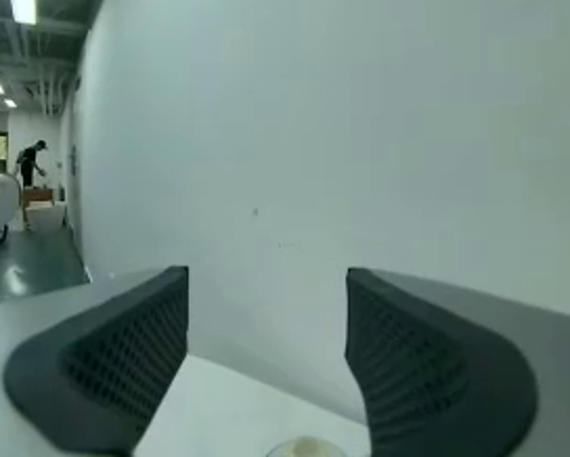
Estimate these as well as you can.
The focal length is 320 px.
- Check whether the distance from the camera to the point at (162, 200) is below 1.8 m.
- Yes
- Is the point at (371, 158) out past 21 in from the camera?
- No
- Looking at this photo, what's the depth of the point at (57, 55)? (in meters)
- ~3.044 m
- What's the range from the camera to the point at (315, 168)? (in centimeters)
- ~37.9 cm
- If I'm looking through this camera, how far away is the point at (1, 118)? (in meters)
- ~4.170 m
